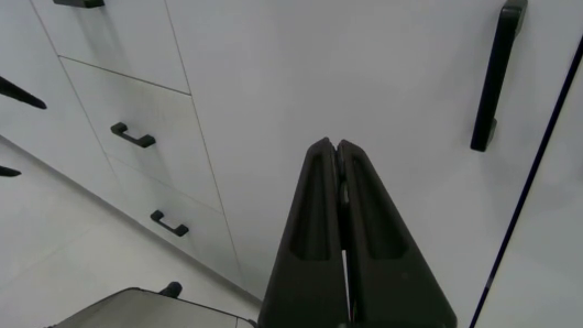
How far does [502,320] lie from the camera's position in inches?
14.29

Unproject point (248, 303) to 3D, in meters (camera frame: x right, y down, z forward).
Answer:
(-0.094, 0.308, 0.803)

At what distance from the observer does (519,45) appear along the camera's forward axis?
0.220 m

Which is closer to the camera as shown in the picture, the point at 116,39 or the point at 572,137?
the point at 572,137

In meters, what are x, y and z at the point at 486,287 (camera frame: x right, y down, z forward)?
(0.197, 0.125, 0.351)

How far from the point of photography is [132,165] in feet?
2.452

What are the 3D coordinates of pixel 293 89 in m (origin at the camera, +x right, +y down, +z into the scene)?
(0.002, -0.074, 0.359)

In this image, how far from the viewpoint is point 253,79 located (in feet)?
1.268

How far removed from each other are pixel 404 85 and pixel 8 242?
3.982 feet

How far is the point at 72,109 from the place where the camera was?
0.776 meters

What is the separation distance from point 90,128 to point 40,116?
0.282 meters

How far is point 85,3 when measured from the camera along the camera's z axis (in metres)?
0.480

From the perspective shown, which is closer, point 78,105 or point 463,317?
point 463,317

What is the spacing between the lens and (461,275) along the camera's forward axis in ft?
1.176

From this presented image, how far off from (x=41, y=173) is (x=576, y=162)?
145.4cm

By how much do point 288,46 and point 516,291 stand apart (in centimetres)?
31.6

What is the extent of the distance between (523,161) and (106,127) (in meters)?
0.708

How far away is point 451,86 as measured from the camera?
0.853ft

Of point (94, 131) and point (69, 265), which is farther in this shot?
point (69, 265)

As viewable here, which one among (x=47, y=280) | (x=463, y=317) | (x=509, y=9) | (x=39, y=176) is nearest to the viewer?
(x=509, y=9)

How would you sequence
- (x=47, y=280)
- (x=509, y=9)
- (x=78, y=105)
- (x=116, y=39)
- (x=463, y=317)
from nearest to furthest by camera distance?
1. (x=509, y=9)
2. (x=463, y=317)
3. (x=116, y=39)
4. (x=78, y=105)
5. (x=47, y=280)

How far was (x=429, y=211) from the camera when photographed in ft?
1.110

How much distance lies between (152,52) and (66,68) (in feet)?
1.034
